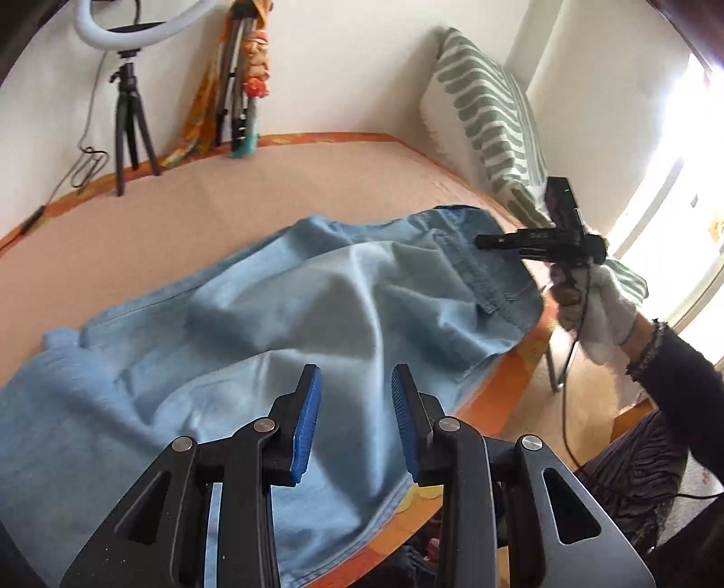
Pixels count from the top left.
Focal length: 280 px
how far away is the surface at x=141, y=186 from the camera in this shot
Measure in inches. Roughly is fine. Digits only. 12
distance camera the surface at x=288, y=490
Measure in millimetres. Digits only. 142
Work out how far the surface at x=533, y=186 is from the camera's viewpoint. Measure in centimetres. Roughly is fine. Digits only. 77
